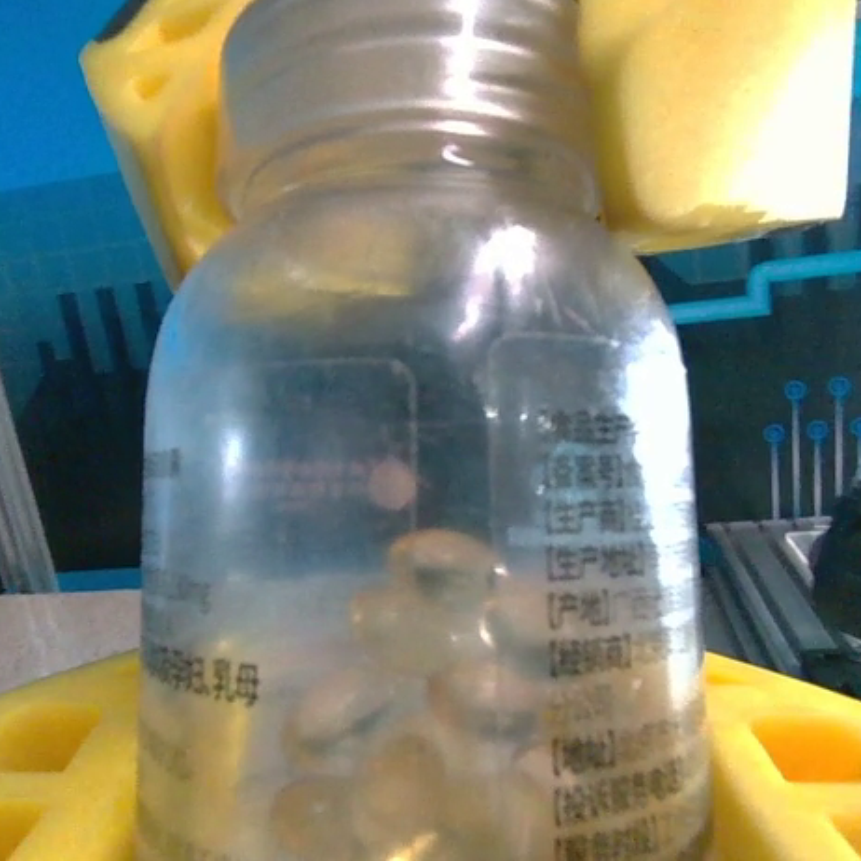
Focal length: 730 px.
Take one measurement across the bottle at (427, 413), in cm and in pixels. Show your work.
Actual size ≈ 4.4 cm
Edge pixels: (148, 413), (688, 413)
Size in pixels = 688 - 148 = 540 px
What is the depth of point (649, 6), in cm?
6.1
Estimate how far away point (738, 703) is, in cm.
6.4
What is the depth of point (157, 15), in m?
0.09
